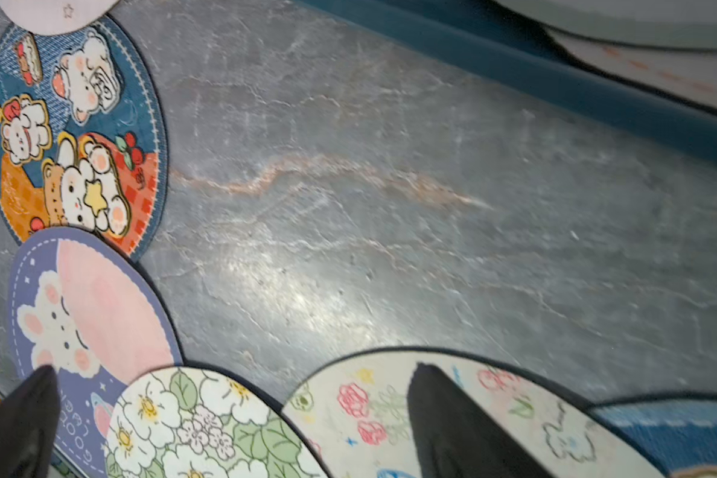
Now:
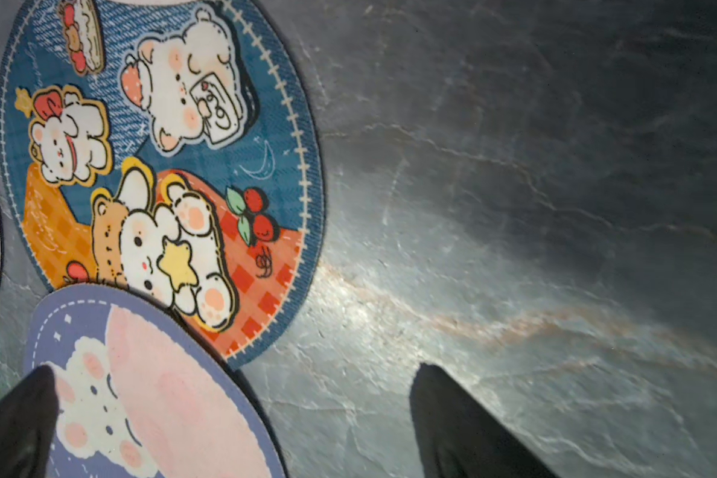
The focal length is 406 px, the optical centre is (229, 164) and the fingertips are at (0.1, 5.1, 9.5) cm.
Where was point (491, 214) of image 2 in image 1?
[241, 114]
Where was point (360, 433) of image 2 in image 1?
[207, 280]
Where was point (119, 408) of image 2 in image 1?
[71, 323]
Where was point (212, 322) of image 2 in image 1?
[118, 231]
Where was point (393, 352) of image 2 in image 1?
[214, 216]
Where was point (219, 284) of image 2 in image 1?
[119, 202]
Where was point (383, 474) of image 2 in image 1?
[224, 305]
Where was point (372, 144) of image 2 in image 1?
[182, 89]
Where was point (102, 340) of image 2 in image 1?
[55, 269]
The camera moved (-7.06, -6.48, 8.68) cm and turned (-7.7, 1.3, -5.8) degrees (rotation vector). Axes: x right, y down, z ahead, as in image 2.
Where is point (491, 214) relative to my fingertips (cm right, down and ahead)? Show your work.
In image 1: (241, 114)
Lens distortion: small
With the camera's turn undone = (241, 114) rotated by (7.7, -1.3, 5.8) degrees = (240, 59)
Parallax in x = 240 - 491 = -251 px
Pixels from centre = 240 - 229 = 11 px
Depth = (focal length * move right - pixels from centre * move ahead) / parallax = (406 * (-7.06) - 11 * 8.68) / (-251) = (-2866.36 - 95.48) / (-251) = -2961.84 / (-251) = 11.8 cm
Right of the camera = (x - centre x) * depth / focal length = (491 - 229) * 11.8 / 406 = 7.6 cm
Down from the camera = (y - centre y) * depth / focal length = (214 - 164) * 11.8 / 406 = 1.5 cm
From the fingertips = (right, down, depth) - fingertips = (7.6, 1.5, 11.8) - (0.1, 5.1, 9.5) = (7.5, -3.6, 2.3) cm
Would closing now pinch that exact spot? no
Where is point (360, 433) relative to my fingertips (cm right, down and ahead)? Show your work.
In image 1: (207, 280)
Lens distortion: small
With the camera's turn undone = (207, 280) rotated by (7.7, -1.3, 5.8) degrees = (190, 220)
Parallax in y = 220 - 433 = -213 px
Pixels from centre = 220 - 164 = 56 px
Depth = (focal length * move down - pixels from centre * move ahead) / parallax = (406 * (-6.48) - 56 * 8.68) / (-213) = (-2630.88 - 486.08) / (-213) = -3116.96 / (-213) = 14.6 cm
Right of the camera ≈ 4.7 cm
Down from the camera ≈ 9.0 cm
From the fingertips = (right, down, depth) - fingertips = (4.7, 9.0, 14.6) - (0.1, 5.1, 9.5) = (4.6, 3.9, 5.1) cm
Would closing now pinch that exact spot? no
